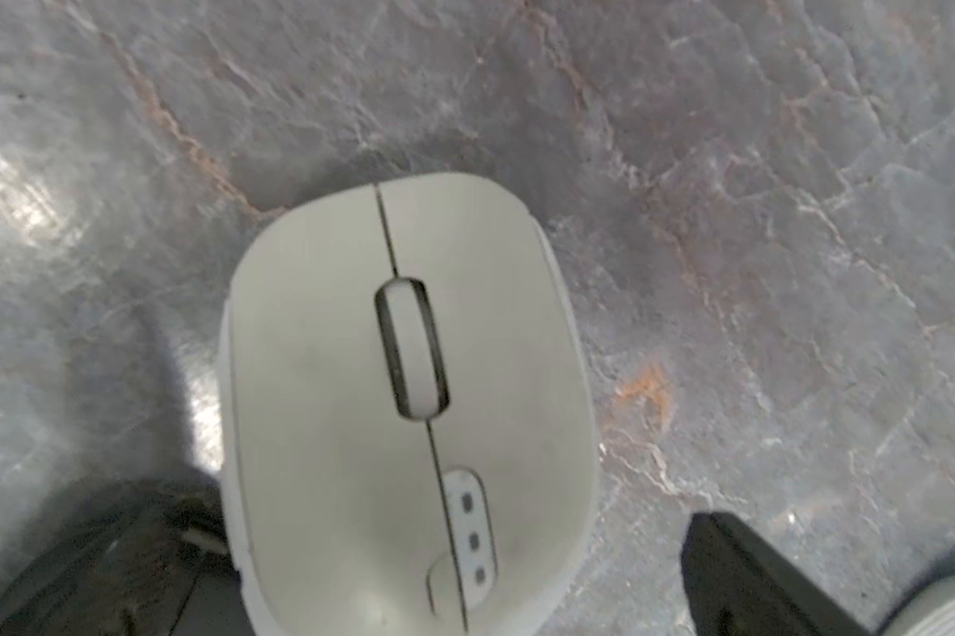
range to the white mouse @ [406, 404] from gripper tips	1 inch
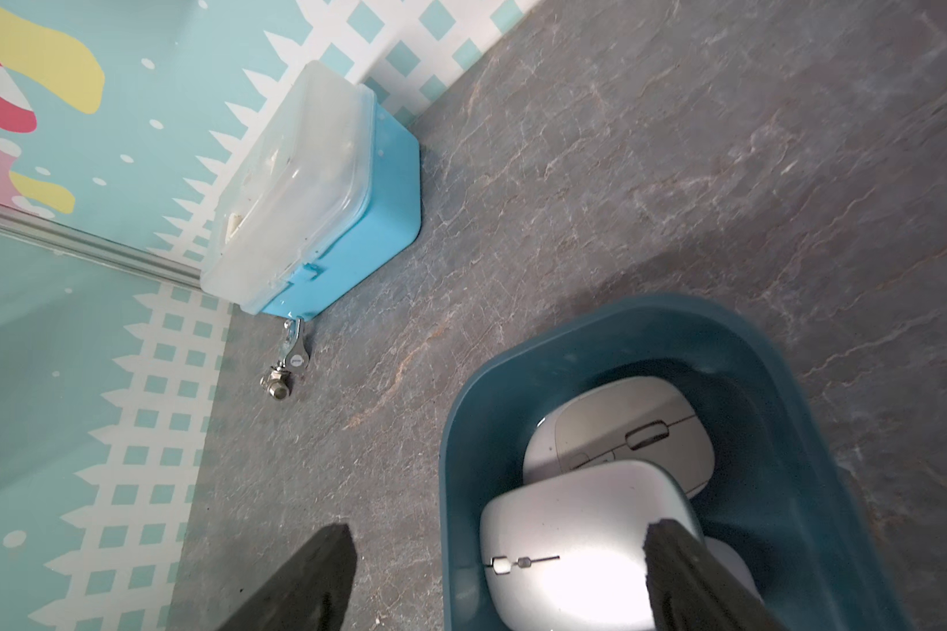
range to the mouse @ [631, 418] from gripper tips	4 inches
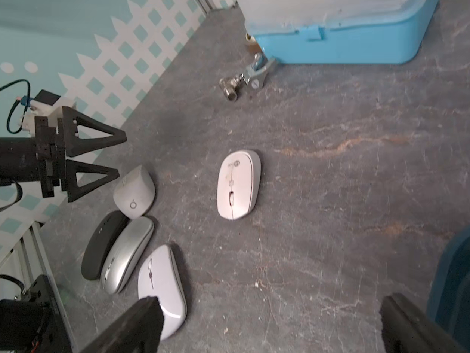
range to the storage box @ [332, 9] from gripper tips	13 inches
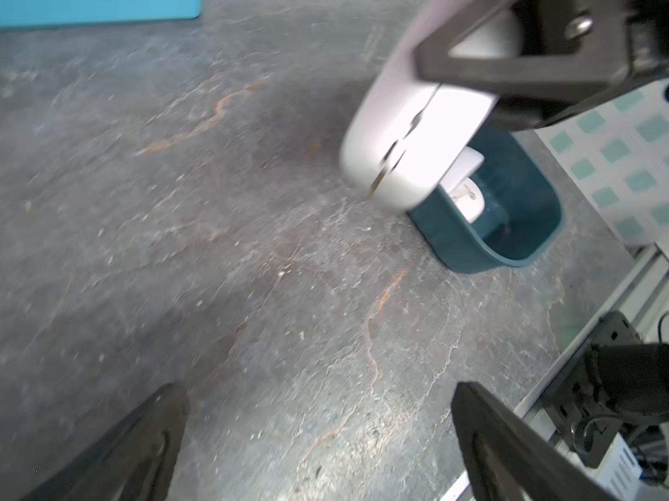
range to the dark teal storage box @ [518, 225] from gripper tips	14 inches
